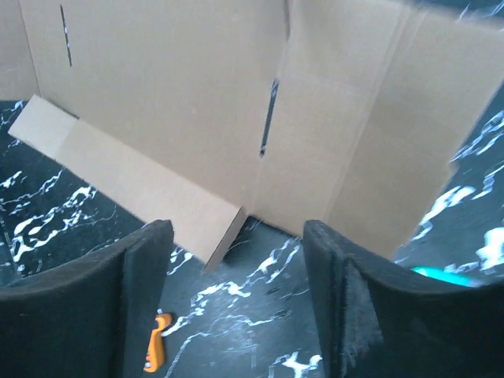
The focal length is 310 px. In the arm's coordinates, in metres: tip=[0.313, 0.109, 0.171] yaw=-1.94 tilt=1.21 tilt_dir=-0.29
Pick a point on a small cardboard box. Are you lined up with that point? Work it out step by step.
Small cardboard box: pixel (382, 84)
Spot straight below the gripper: (272, 259)
Error right in the picture ≈ 0.080 m
Error up in the picture ≈ 0.078 m
Picture right, in the arm's axes = (cos(yaw), sin(yaw)) = (cos(-1.94), sin(-1.94)) = (-0.361, -0.933)
Picture up, in the arm's axes = (-sin(yaw), cos(yaw)) = (0.933, -0.361)
Move = error right * picture right + error up * picture up = 0.080 * (-0.361, -0.933) + 0.078 * (0.933, -0.361) = (0.044, -0.103) m
Target = tip + move = (0.313, 0.109) + (0.044, -0.103) = (0.357, 0.006) m
Distance to move = sqrt(0.044^2 + (-0.103)^2) = 0.112 m
Lined up (within 0.02 m)? 0.112 >= 0.02, so no
